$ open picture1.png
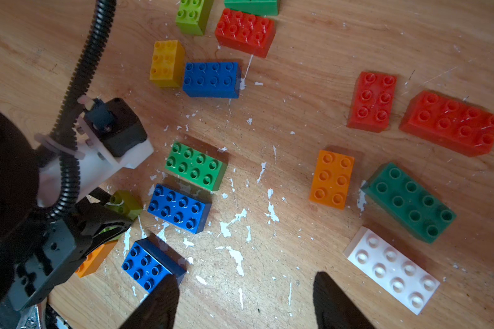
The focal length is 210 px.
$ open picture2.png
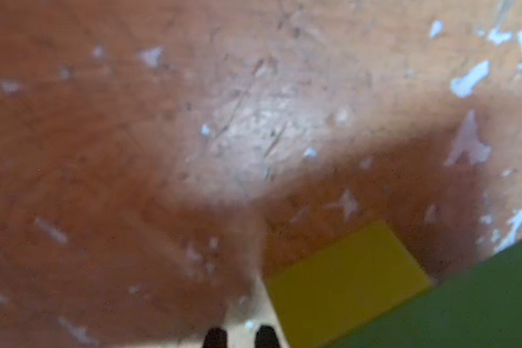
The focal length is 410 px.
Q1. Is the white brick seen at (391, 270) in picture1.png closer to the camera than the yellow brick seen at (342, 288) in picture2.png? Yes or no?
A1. No

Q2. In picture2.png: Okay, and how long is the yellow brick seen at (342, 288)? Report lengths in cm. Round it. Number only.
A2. 3

